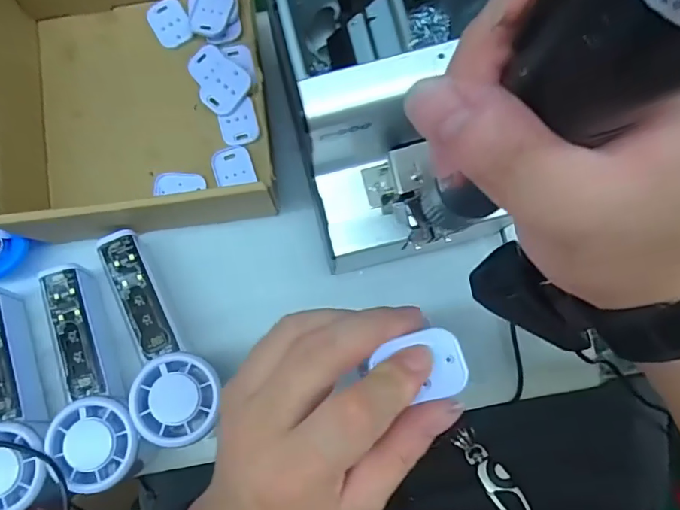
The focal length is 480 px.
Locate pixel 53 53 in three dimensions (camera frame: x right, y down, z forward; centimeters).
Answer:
(-23.7, -16.3, 38.6)

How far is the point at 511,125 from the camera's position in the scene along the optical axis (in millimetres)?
132

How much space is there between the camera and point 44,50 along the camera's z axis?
15.12 inches

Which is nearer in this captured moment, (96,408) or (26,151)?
(96,408)

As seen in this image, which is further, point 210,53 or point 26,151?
point 210,53

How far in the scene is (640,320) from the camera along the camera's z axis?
19.4 cm

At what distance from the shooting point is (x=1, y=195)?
306 mm

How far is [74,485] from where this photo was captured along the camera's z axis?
0.877ft

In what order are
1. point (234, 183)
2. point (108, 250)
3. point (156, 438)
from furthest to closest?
point (234, 183) > point (108, 250) > point (156, 438)

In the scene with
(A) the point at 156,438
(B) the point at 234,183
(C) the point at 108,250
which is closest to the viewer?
(A) the point at 156,438

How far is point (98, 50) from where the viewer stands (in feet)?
1.27

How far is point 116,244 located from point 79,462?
0.15 m

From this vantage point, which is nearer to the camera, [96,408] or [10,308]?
[96,408]

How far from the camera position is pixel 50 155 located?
0.37m

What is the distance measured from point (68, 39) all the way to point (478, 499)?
0.50m

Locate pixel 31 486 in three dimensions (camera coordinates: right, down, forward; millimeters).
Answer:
(-193, 144, 272)

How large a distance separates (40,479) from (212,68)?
31.3 centimetres

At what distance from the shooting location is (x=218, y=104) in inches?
14.64

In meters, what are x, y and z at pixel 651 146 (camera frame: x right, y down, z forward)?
(0.082, -0.028, 0.139)

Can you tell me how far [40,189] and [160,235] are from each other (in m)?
0.10

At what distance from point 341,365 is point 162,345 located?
0.17 meters

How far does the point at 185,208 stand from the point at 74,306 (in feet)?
0.35

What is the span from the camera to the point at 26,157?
1.123ft
